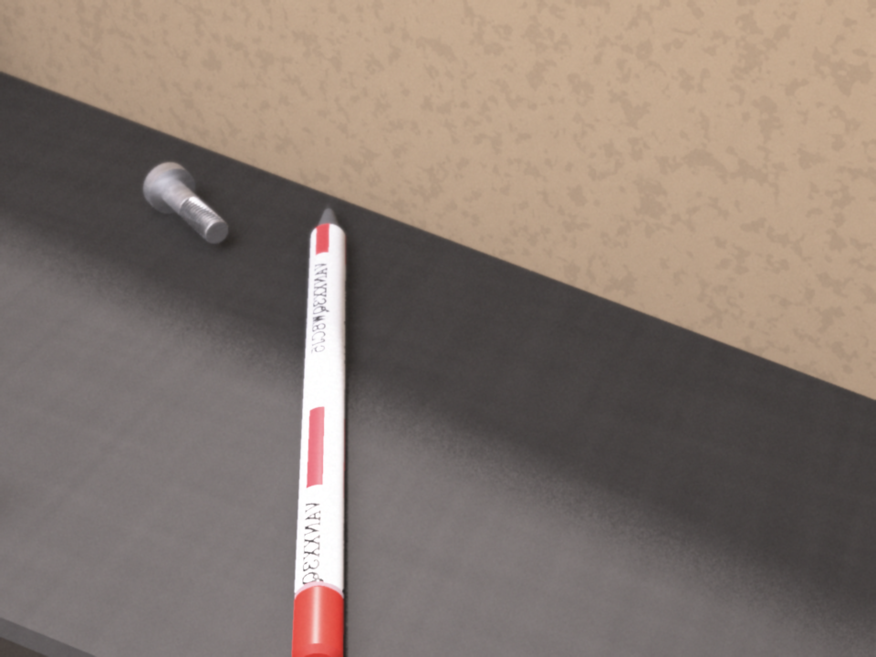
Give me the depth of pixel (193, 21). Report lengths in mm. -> It's about 277 millimetres away.
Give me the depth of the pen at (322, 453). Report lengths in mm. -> It's about 204 millimetres away.
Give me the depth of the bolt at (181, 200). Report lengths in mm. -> It's about 266 millimetres away.
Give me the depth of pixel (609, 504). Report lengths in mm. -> It's about 205 millimetres away.
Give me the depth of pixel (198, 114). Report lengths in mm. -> It's about 294 millimetres away.
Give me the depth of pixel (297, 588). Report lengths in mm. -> It's about 184 millimetres away.
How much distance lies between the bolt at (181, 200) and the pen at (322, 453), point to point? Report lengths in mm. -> The distance is about 88 millimetres.
